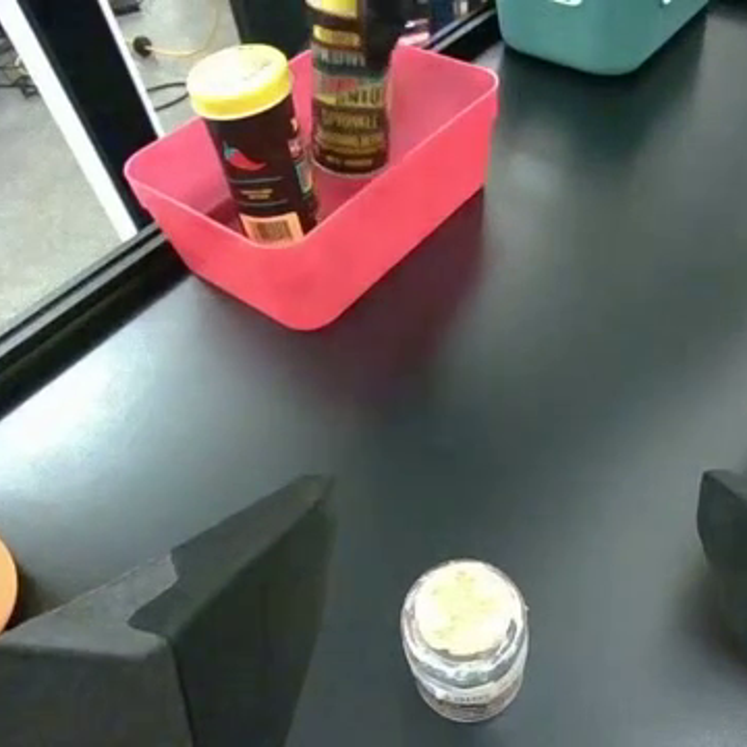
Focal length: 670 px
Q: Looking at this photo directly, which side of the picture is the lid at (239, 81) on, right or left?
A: left
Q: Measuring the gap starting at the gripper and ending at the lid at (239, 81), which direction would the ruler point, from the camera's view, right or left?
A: left
